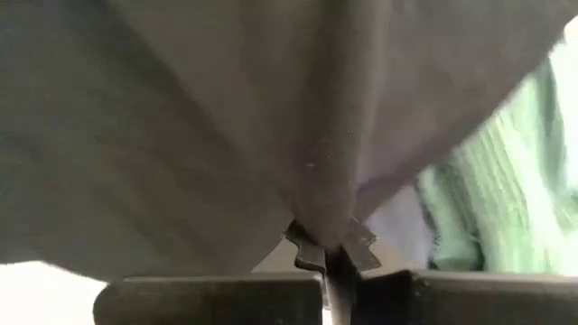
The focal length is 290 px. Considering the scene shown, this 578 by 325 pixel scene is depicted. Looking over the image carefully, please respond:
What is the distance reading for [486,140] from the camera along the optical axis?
0.180 m

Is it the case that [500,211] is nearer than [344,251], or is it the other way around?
[344,251]

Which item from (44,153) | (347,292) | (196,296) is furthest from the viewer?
(44,153)

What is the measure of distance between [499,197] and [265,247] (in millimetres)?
147

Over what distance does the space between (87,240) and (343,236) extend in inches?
5.19

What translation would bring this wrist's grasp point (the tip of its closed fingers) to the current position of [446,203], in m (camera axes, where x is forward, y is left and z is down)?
(0.071, -0.086, 0.006)

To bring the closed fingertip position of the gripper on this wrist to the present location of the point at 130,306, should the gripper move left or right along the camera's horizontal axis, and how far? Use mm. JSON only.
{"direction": "left", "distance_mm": 30}

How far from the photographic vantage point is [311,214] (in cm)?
9.0

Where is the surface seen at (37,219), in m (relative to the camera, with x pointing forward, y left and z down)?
(0.134, 0.118, 0.026)

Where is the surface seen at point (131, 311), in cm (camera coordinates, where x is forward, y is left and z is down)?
(3.5, 1.9, 1.8)

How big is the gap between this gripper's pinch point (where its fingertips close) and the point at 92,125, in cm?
11.5

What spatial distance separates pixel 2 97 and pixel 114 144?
0.046 metres

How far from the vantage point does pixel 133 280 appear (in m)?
0.034

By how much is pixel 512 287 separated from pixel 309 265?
3.5 cm

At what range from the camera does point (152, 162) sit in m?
0.147

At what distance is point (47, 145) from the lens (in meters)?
0.134

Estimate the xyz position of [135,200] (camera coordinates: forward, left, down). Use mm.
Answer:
(146, 78, 19)

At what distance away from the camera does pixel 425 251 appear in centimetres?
18.6

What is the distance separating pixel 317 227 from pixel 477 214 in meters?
0.147

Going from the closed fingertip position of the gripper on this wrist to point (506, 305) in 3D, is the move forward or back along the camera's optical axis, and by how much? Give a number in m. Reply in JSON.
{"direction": "back", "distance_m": 0.075}

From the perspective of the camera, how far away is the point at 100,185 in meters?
0.142

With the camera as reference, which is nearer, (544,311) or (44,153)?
(544,311)

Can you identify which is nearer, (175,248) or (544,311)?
(544,311)

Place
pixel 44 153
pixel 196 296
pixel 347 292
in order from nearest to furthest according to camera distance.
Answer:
pixel 196 296 < pixel 347 292 < pixel 44 153

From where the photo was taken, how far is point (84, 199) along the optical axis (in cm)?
14.0

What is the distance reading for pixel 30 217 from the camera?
133 mm
